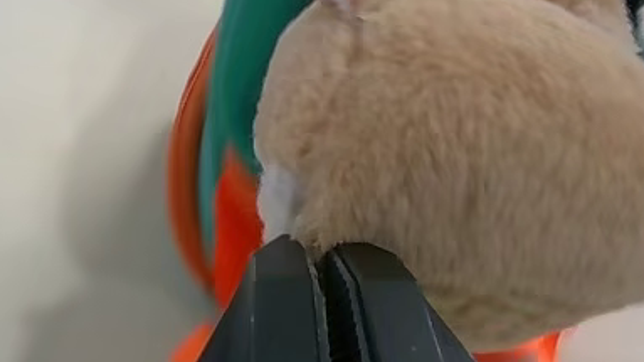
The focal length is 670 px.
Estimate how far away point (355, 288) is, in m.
0.079
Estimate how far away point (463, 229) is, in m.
0.096
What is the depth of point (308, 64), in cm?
10.1
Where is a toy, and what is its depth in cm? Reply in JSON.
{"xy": [486, 154], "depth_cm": 9.5}
